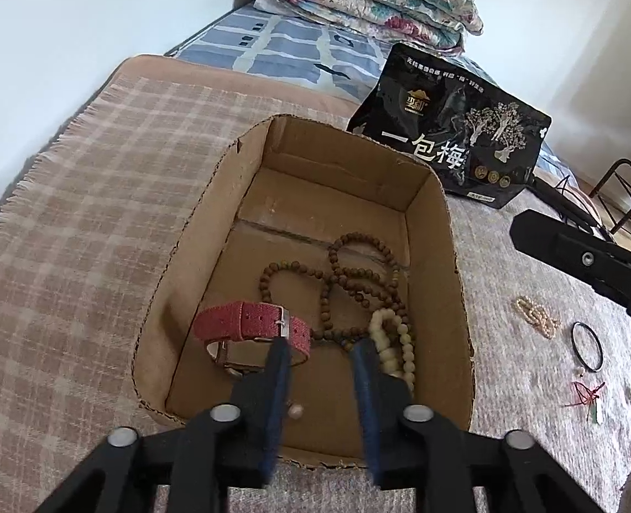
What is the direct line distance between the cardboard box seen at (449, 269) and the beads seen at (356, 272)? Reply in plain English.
Close to 7.4 cm.

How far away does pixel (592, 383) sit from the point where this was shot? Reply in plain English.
I'd say 27.1 cm.

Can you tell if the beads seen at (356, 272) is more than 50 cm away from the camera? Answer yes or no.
no

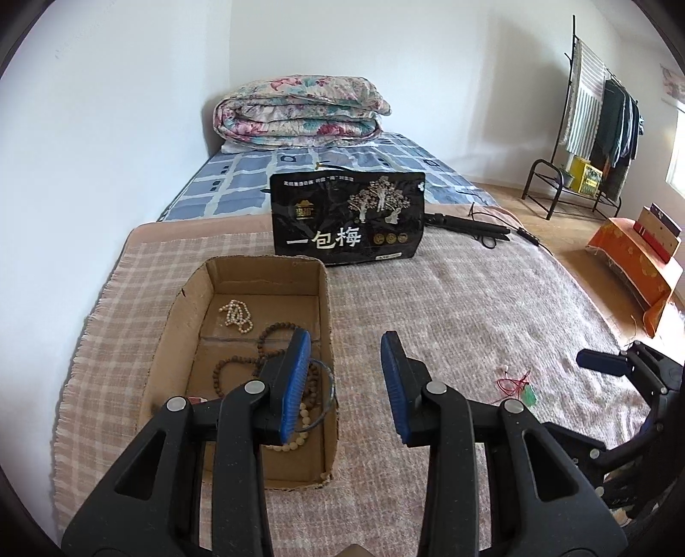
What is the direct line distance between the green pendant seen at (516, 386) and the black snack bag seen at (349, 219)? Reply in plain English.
Close to 33.2 cm.

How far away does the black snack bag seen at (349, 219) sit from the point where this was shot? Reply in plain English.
I'd say 38.6 cm.

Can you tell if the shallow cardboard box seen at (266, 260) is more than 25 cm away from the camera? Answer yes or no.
yes

